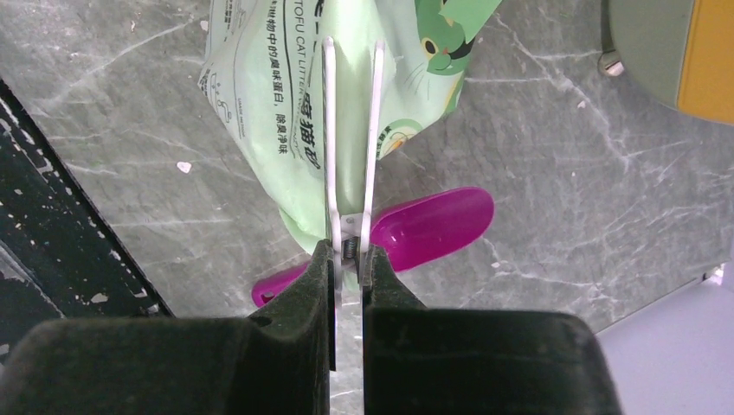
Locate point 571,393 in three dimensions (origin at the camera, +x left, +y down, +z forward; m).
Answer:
(-0.016, 0.016, 0.031)

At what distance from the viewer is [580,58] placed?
370 millimetres

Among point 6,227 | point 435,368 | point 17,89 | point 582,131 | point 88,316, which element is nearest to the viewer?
point 435,368

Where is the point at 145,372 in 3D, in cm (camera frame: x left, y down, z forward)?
(2.0, 1.4, 3.2)

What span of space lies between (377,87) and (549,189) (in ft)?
1.14

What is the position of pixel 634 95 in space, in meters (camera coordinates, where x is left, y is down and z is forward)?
(-0.285, -0.121, 0.407)

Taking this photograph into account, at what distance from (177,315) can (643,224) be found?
55.6 cm

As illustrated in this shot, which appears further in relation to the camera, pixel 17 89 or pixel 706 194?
pixel 706 194

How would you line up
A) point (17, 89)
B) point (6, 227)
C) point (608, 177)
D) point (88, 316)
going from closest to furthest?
1. point (17, 89)
2. point (6, 227)
3. point (88, 316)
4. point (608, 177)

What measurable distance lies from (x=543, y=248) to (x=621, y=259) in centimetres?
14.1

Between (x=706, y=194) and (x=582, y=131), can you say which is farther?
(x=706, y=194)

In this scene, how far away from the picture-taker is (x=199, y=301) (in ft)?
1.12

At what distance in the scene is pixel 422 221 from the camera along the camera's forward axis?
0.34 metres

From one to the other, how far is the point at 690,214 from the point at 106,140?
675 mm

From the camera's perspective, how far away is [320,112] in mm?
158

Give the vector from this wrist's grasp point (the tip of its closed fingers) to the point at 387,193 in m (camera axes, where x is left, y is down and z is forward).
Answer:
(-0.019, -0.031, 0.210)

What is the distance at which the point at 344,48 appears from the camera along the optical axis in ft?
0.43

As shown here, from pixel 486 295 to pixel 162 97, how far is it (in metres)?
0.39

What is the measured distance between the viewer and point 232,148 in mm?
303

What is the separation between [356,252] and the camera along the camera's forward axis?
13.9 centimetres

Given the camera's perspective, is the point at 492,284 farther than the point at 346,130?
Yes

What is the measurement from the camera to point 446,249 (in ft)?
1.12

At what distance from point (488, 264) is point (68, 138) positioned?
404 mm

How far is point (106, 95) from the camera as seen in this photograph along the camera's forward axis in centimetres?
26.6

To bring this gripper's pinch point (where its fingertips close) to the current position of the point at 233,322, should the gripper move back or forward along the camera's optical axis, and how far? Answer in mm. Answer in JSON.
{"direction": "back", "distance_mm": 115}

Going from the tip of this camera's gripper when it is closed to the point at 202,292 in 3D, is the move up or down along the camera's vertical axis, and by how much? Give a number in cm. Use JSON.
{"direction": "down", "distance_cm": 6.0}

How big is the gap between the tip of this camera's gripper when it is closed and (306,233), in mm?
65
